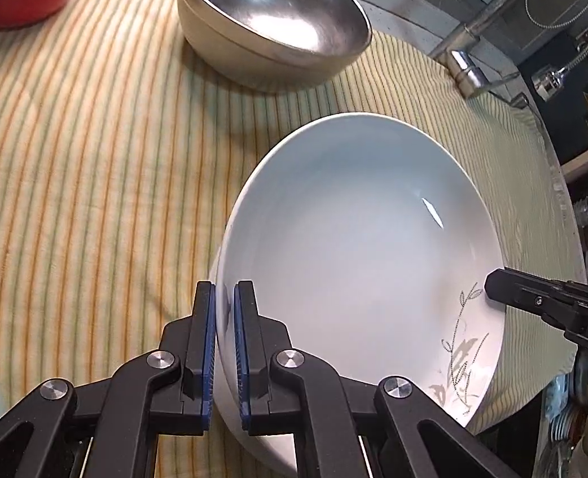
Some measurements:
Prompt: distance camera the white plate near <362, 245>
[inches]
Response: Roughly 7.1 in

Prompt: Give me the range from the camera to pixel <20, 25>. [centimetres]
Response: Roughly 15.8 cm

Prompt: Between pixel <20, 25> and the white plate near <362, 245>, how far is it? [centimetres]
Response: Roughly 28.1 cm

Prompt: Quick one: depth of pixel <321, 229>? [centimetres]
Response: Roughly 16.9 cm

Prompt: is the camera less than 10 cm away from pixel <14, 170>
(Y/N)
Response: N

